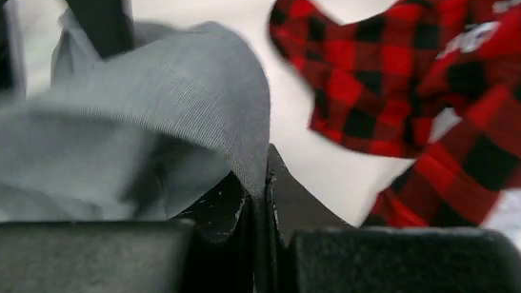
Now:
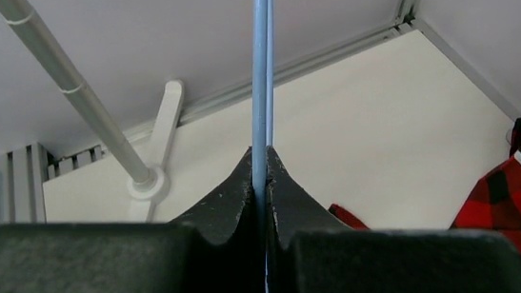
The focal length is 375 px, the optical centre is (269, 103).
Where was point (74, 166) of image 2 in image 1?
out of view
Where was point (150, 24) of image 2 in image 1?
out of view
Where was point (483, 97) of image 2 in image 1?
out of view
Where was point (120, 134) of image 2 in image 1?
out of view
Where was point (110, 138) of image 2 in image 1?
out of view
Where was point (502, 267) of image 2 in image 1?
on the gripper
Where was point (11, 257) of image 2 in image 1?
on the gripper
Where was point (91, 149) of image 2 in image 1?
out of view
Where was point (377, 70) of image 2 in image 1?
out of view
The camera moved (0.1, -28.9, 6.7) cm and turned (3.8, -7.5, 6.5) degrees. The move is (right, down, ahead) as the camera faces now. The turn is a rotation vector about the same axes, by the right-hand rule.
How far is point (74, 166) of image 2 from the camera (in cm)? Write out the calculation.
Match in image 1: out of view, so can't triangulate
Depth by eye ~ 61.1 cm
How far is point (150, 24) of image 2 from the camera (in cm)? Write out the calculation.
Match in image 1: out of view, so can't triangulate
Depth by eye ~ 53.7 cm
